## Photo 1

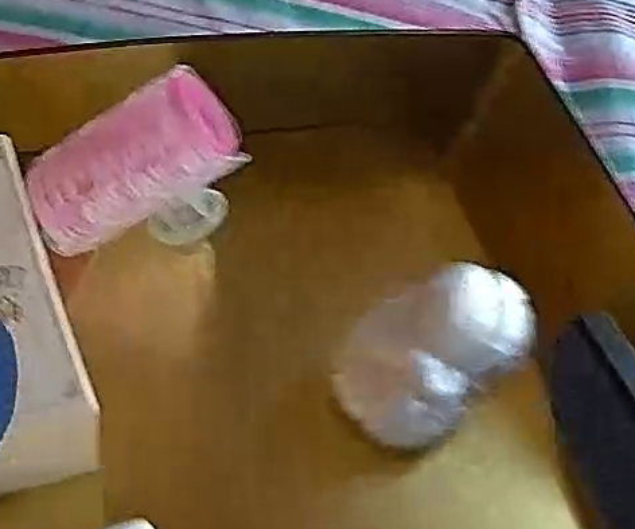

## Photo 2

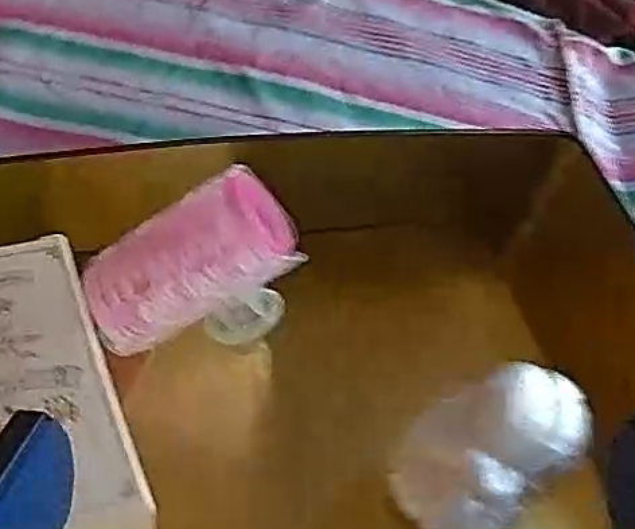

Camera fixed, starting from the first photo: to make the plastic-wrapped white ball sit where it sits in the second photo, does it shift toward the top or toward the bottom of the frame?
toward the bottom
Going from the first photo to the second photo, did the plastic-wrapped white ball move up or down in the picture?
down
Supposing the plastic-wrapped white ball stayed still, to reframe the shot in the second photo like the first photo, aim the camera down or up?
down
